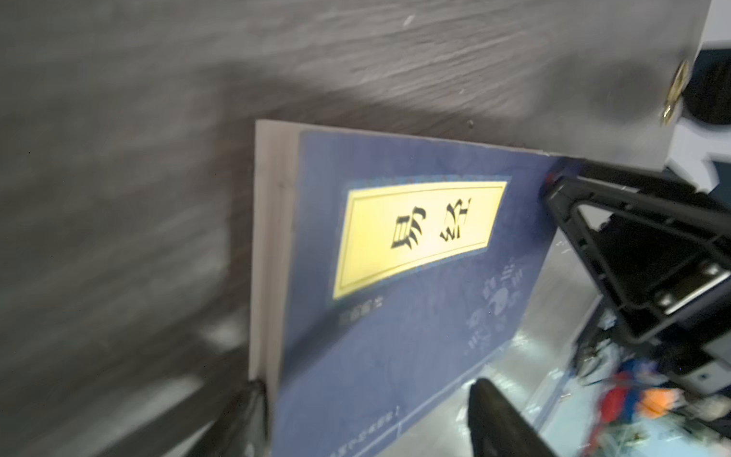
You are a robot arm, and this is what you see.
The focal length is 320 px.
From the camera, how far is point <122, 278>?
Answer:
Its depth is about 0.070 meters.
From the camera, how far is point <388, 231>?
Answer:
Its depth is about 0.100 meters.
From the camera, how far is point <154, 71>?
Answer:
Its depth is about 0.062 meters.
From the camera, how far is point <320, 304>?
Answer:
Its depth is about 0.090 meters.
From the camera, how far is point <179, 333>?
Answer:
Its depth is about 0.082 meters.
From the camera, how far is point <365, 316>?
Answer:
Its depth is about 0.106 meters.
